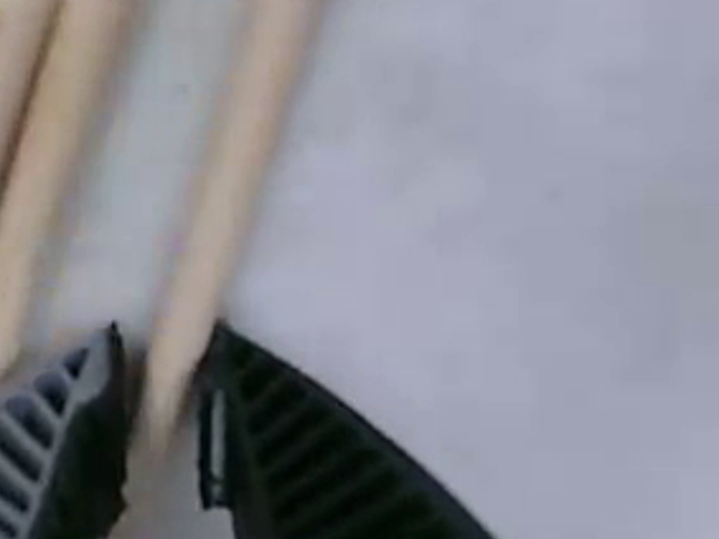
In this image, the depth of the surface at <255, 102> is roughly 112 mm.
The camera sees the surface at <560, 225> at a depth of 126 mm.
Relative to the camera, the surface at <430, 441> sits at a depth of 138 mm.
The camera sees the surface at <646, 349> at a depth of 136 mm.
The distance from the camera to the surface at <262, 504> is 104 mm.
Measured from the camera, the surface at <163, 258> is 121 mm away.
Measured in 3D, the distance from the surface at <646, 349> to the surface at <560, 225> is 20 mm.
